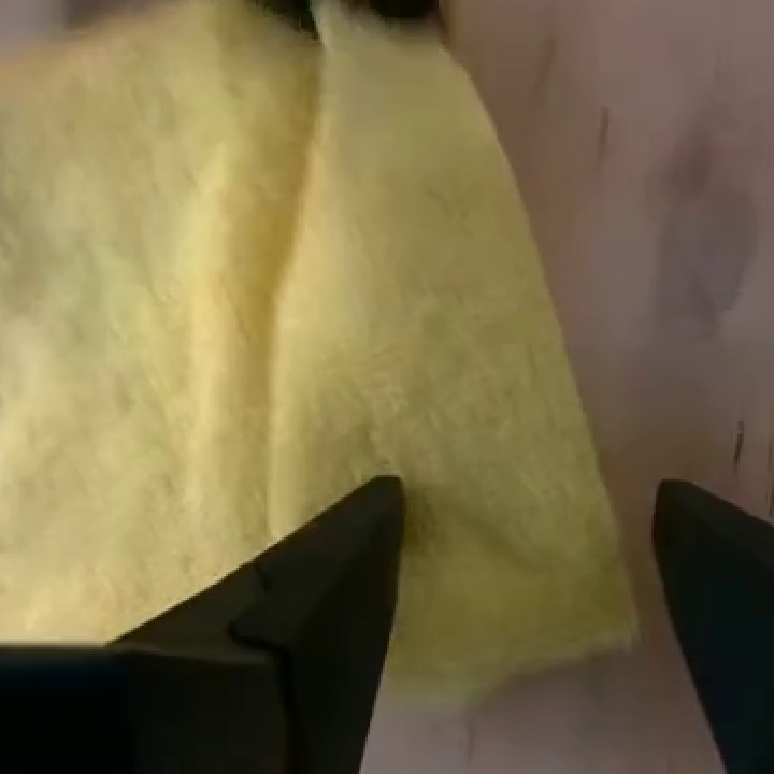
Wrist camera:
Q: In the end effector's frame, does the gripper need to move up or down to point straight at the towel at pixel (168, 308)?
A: Up.
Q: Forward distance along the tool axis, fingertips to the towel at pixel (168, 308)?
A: 0.033 m.
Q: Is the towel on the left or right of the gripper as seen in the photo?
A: Left.
